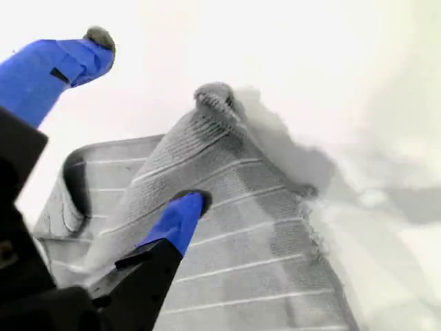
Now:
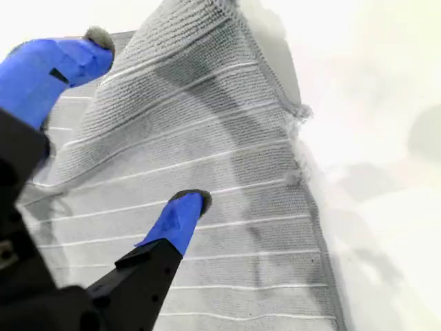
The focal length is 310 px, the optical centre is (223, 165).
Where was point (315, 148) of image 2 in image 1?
[329, 226]
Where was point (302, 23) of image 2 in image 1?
[301, 119]
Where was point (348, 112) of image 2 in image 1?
[354, 192]
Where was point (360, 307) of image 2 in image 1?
out of view
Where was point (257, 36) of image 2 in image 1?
[262, 133]
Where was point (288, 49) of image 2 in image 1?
[291, 141]
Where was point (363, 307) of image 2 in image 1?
out of view
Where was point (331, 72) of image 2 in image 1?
[332, 159]
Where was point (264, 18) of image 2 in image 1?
[268, 118]
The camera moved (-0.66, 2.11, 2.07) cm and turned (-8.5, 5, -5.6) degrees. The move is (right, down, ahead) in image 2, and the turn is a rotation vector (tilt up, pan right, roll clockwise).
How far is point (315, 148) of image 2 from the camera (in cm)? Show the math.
Same point in image 1: (329, 226)
Lens distortion: small
Without the rotation = (329, 226) rotated by (8.5, -5, 5.6) degrees = (294, 187)
Parallax in y = 187 - 148 = 39 px
Pixels from centre = 187 - 165 = 22 px
Depth = (focal length * move down - pixels from centre * move ahead) / parallax = (310 * 2.11 - 22 * 2.07) / 39 = (654.1 - 45.54) / 39 = 608.56 / 39 = 15.6 cm
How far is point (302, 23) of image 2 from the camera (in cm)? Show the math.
Same point in image 1: (301, 119)
Lens distortion: small
Without the rotation = (301, 119) rotated by (8.5, -5, 5.6) degrees = (281, 79)
Parallax in y = 79 - 23 = 56 px
Pixels from centre = 79 - 165 = -86 px
Depth = (focal length * move down - pixels from centre * move ahead) / parallax = (310 * 2.11 - (-86) * 2.07) / 56 = (654.1 - (-178.02)) / 56 = 832.12 / 56 = 14.9 cm
